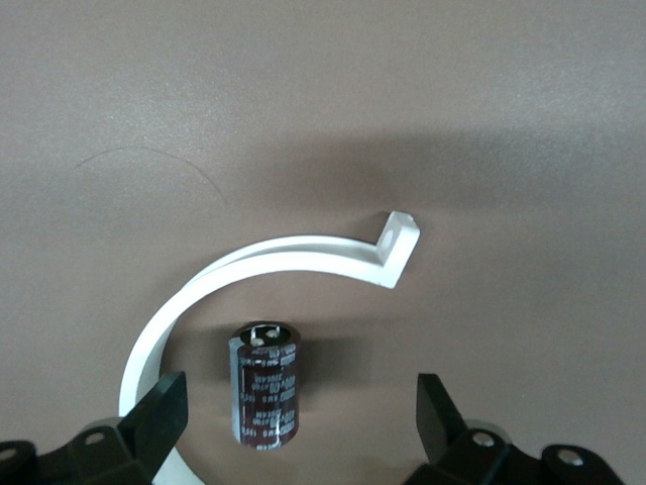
Input: If someone who confuses left with right were asked to point at the object on the left here, which would they point at, the curved white plastic strip located at <378, 263> or the dark electrolytic capacitor located at <263, 349>?
Output: the curved white plastic strip
Input: Printed on a clear overhead transparency and flipped over, which side of the curved white plastic strip located at <378, 263> would the dark electrolytic capacitor located at <263, 349> show up on, left or right?
Output: right
Input: If objects were handed over in order from the top of the image to the bottom, which of the dark electrolytic capacitor located at <263, 349> or the curved white plastic strip located at <378, 263> would be handed over last?
Output: the dark electrolytic capacitor
